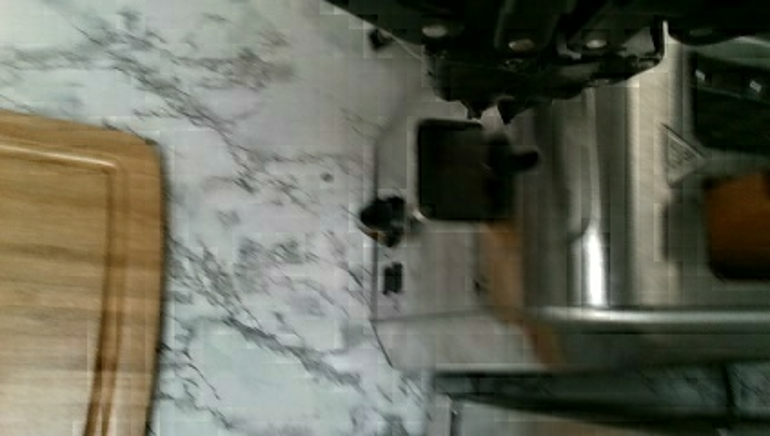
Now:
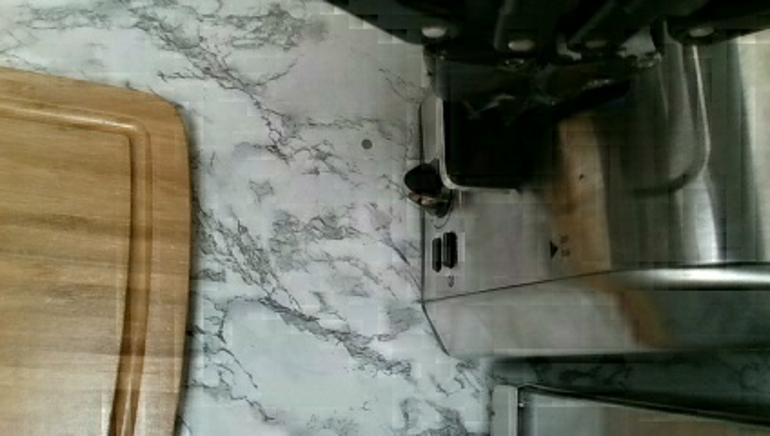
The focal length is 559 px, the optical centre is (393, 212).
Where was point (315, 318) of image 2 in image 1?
[273, 336]
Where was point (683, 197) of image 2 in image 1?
[577, 249]
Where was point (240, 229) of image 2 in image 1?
[207, 256]
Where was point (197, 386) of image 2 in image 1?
[164, 398]
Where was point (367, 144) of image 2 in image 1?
[328, 177]
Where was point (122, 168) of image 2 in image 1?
[100, 201]
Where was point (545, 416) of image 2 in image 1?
[474, 421]
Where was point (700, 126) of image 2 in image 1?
[589, 194]
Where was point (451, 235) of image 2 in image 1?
[398, 265]
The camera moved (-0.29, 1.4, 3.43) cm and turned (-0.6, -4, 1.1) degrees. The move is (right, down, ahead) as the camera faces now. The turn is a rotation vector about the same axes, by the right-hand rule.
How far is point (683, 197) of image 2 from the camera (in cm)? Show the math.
Same point in image 1: (577, 249)
Lens distortion: small
Without the rotation = (577, 249) rotated by (0.6, 4, -1.1) degrees = (622, 240)
Shift in x = 622 − 683 = -61 px
Pixels from centre = 622 − 393 = 229 px
Depth = (focal length × move right − pixels from centre × move ahead) / shift = (559 × (-0.29) − 229 × 3.43) / (-61) = (-162.11 − 785.47) / (-61) = -947.58 / (-61) = 15.5 cm
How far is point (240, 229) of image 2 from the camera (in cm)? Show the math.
Same point in image 1: (207, 256)
Lens distortion: small
Without the rotation = (207, 256) rotated by (0.6, 4, -1.1) degrees = (250, 252)
Shift in y = 252 − 229 = 23 px
Pixels from centre = 252 − 212 = 40 px
Depth = (focal length × move down − pixels from centre × move ahead) / shift = (559 × 1.4 − 40 × 3.43) / 23 = (782.6 − 137.2) / 23 = 645.4 / 23 = 28.1 cm
